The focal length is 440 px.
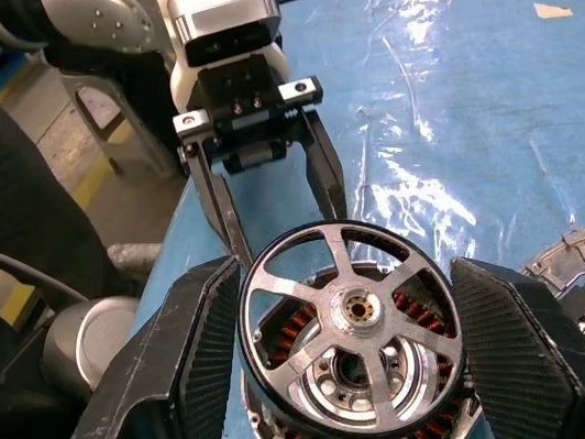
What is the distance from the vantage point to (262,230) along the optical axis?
10.73 inches

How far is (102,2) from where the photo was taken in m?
0.247

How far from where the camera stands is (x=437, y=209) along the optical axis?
0.259 meters

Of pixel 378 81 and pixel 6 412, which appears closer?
pixel 6 412

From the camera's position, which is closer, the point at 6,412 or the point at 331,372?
the point at 331,372

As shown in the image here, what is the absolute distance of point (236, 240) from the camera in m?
0.195

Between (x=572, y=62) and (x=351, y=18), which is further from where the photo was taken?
(x=351, y=18)

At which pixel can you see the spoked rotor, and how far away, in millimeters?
(351, 319), 151 millimeters

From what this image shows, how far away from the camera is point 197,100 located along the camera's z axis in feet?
0.710

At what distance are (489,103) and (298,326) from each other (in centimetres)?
23.9

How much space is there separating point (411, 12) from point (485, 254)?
0.922 feet

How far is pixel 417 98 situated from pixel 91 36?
0.228 meters

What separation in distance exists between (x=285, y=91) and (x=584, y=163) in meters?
0.186

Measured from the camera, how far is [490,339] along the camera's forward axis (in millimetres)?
84

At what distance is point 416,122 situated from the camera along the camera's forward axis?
314 mm

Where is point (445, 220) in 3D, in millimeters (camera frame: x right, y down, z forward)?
(89, 1, 253)

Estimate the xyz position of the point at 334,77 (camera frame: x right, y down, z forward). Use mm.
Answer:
(36, -119, 372)

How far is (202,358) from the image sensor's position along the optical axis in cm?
7.0
